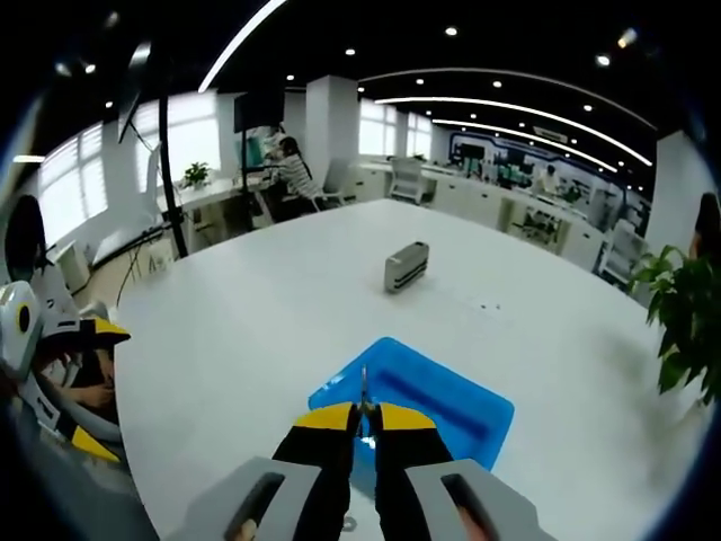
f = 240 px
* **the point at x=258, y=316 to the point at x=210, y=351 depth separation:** 0.074 m
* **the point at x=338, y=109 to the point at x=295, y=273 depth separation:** 2.674 m
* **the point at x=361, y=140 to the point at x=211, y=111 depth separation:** 2.217 m
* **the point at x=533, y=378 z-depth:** 0.262 m
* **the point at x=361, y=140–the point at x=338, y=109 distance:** 1.699 m
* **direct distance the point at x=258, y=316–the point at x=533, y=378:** 0.437 m
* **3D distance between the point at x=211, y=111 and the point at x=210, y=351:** 4.476 m
